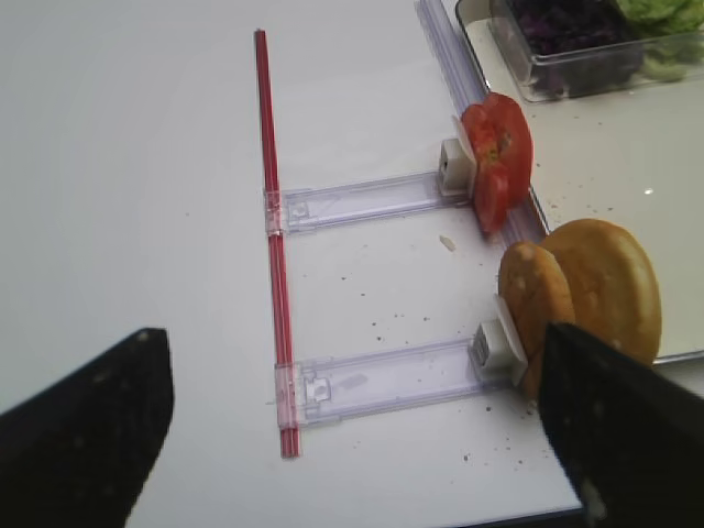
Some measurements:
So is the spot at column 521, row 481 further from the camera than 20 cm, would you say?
Yep.
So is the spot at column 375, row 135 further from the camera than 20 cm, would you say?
Yep.
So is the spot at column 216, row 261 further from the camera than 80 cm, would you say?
Nope.
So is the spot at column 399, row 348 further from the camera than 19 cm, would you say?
Yep.
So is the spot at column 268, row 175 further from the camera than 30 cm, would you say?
Yep.
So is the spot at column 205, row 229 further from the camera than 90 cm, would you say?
Nope.
